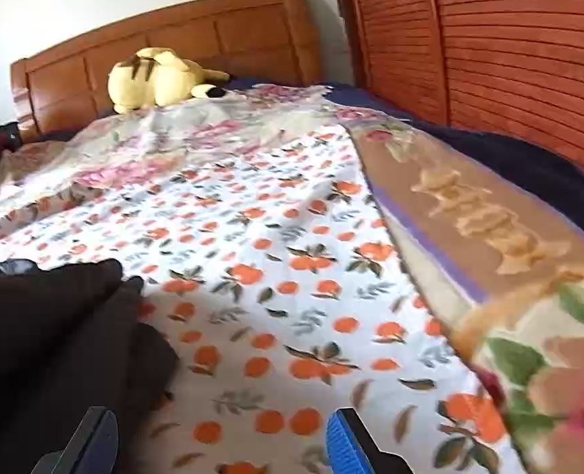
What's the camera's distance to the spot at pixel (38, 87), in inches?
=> 63.8
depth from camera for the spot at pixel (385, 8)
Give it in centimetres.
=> 115.2
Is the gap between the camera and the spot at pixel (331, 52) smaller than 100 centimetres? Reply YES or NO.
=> NO.
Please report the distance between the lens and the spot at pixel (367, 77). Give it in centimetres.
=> 147.0
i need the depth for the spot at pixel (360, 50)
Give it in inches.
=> 56.6
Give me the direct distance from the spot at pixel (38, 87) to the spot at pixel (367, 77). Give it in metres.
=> 1.431
